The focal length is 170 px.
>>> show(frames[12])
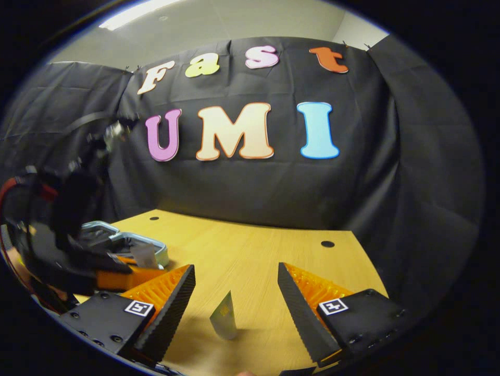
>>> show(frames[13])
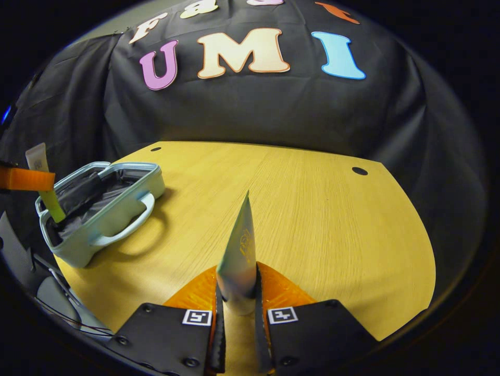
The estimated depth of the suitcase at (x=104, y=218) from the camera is 21.2 cm.
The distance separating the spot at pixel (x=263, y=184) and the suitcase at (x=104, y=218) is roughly 36.5 cm.
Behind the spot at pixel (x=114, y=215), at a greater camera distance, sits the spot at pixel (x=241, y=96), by 34.5 cm.
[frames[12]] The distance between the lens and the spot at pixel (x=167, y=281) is 10.3 cm.
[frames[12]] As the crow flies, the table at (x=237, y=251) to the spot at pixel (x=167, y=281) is 46.8 cm.
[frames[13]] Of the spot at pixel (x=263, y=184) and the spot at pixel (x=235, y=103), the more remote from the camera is the spot at pixel (x=235, y=103).
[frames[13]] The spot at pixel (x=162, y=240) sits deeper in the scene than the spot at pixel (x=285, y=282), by 15.3 cm.
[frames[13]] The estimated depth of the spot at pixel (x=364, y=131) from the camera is 53.3 cm.
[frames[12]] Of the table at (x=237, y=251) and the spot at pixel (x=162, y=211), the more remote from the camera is the spot at pixel (x=162, y=211).
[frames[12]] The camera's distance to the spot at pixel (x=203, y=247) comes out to 54.8 cm.
